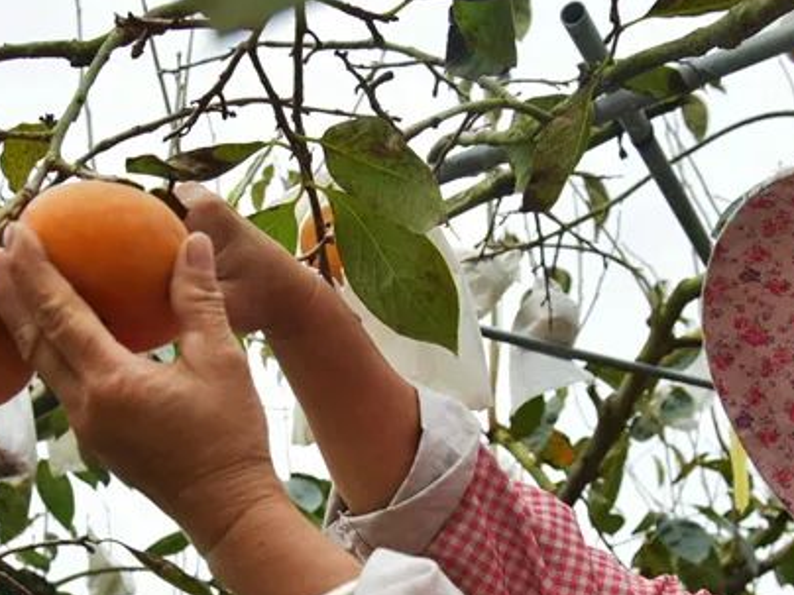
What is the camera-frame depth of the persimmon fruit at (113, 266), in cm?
54.0
